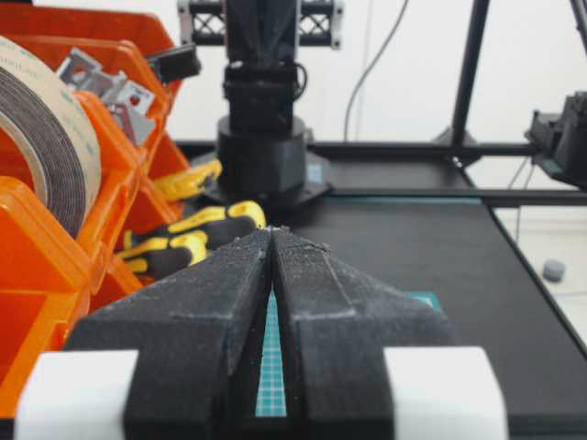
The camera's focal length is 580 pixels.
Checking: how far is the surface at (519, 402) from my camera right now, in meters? It's about 0.499 meters away.
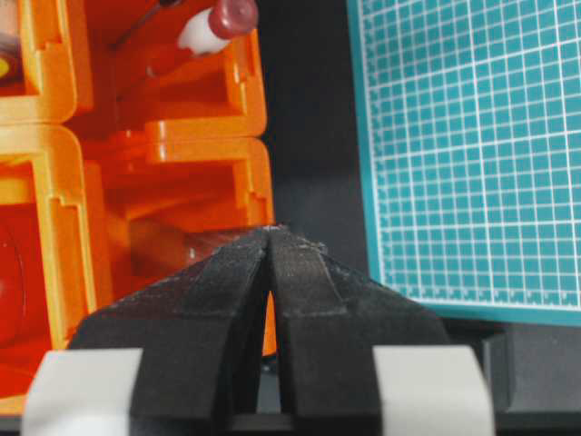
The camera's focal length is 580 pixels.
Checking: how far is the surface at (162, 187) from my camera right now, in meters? It's about 0.371 meters away.
